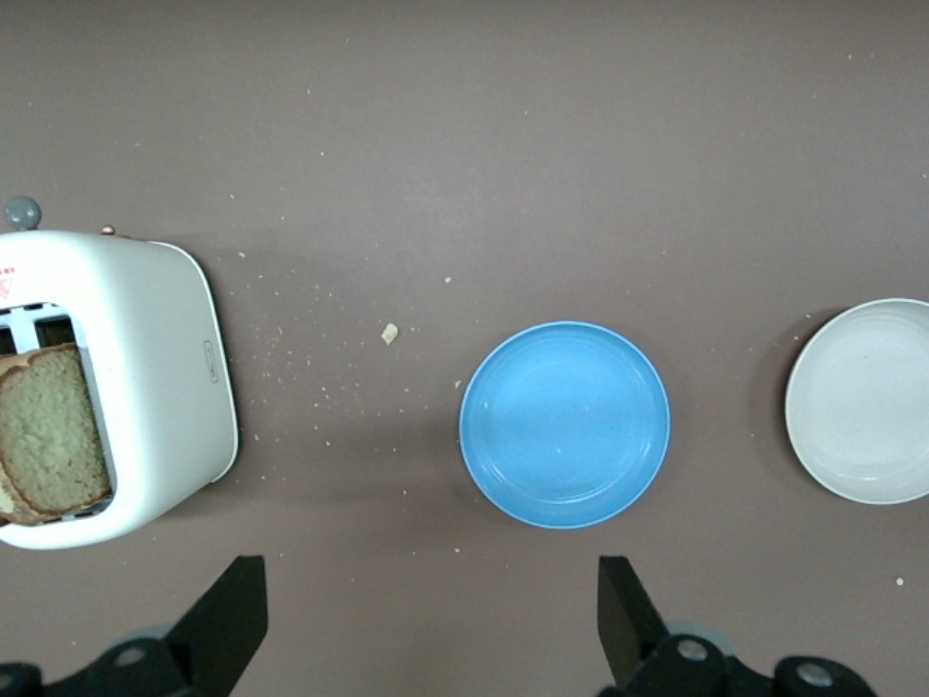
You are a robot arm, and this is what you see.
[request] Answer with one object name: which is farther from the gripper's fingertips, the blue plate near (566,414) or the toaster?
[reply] the blue plate
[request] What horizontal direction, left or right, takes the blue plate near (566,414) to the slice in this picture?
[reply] left
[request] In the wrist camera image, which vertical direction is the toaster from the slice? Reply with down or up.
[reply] up
